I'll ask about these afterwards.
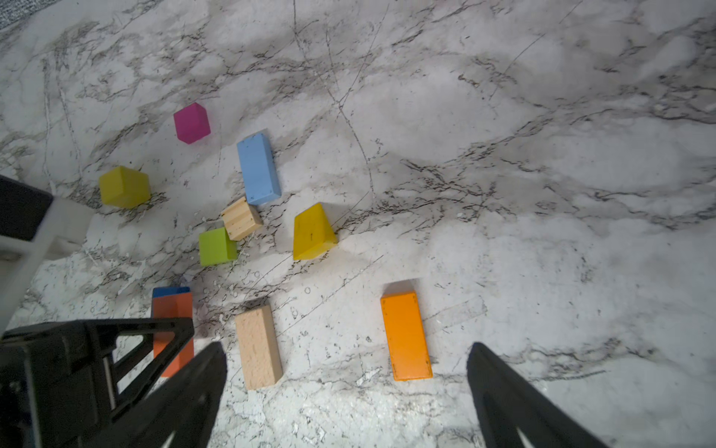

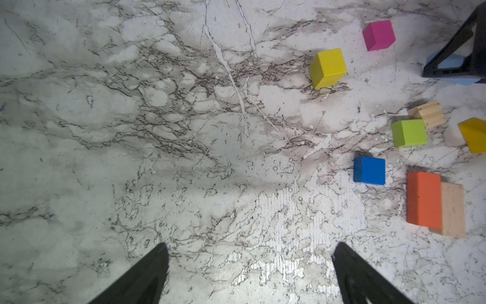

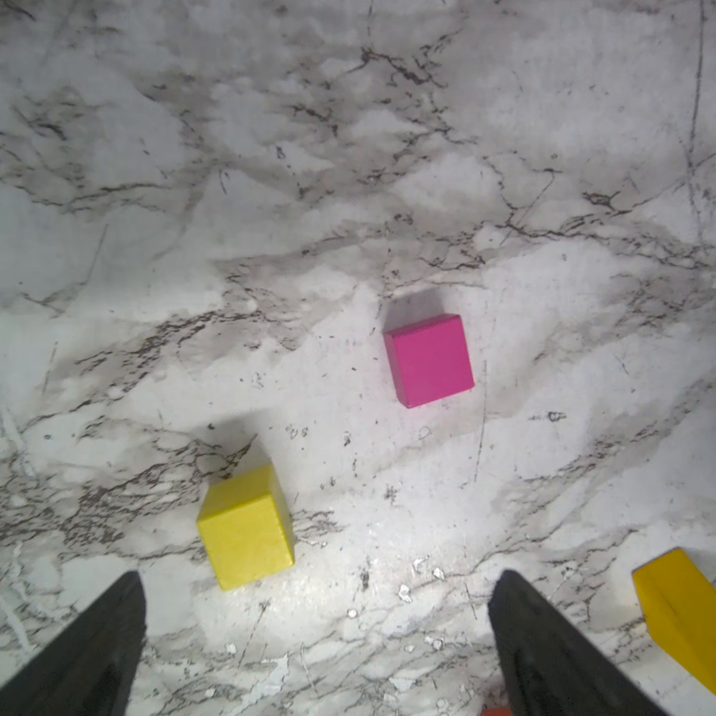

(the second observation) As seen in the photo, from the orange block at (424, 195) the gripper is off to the left.
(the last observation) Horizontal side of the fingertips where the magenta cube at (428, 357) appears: right
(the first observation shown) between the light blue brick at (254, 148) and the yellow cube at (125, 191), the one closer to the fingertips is the light blue brick.
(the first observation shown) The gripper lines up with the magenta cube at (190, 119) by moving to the left.
